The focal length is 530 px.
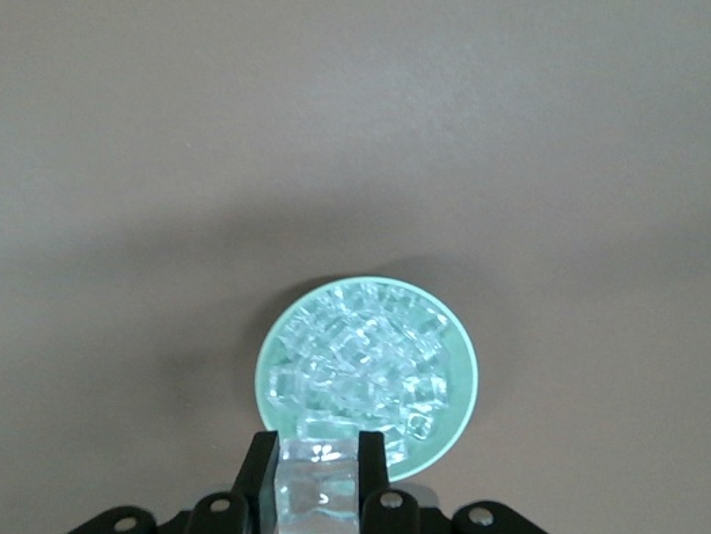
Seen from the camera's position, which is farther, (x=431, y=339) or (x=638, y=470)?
(x=638, y=470)

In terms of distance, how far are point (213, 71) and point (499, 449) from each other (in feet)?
1.083

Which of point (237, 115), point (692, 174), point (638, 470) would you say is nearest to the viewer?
point (237, 115)

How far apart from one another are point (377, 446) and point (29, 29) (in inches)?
13.01

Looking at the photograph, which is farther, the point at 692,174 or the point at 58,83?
the point at 692,174

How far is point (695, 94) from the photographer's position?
34.5 centimetres

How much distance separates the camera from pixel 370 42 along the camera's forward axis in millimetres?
329

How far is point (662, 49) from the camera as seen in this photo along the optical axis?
0.338 meters

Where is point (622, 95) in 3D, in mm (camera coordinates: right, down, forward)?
(175, -113, 343)

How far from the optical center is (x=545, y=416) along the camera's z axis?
38.6cm

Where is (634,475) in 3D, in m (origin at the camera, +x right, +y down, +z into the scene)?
(0.214, 0.160, 0.400)

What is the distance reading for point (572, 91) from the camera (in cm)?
34.1

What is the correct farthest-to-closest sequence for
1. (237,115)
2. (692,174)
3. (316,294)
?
1. (692,174)
2. (237,115)
3. (316,294)

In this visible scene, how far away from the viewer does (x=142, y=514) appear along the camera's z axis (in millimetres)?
112

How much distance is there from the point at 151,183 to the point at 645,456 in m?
0.409

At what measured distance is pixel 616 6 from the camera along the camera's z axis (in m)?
0.332

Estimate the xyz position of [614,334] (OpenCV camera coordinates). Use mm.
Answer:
(186, 48, 376)

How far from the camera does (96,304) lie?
352 mm

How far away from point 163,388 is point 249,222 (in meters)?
0.133

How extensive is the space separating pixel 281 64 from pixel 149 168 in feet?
0.352

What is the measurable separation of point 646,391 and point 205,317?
1.065ft

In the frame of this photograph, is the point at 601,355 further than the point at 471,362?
Yes

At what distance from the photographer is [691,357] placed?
15.05 inches
